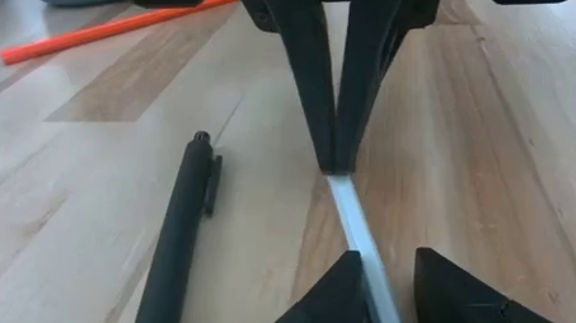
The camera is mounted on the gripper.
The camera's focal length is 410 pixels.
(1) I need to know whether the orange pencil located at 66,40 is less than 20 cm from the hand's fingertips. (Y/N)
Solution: N.
